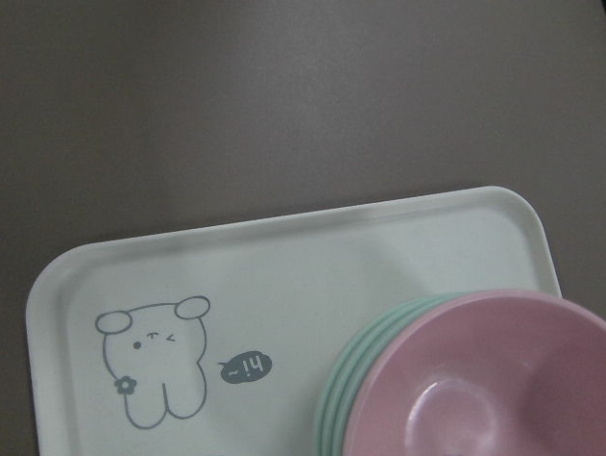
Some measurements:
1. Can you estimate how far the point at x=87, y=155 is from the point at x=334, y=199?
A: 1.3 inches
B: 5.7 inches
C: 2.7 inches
B: 5.7 inches
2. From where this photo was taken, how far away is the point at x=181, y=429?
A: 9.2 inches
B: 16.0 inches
A: 9.2 inches
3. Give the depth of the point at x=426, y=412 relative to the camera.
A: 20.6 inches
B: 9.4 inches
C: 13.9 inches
B: 9.4 inches
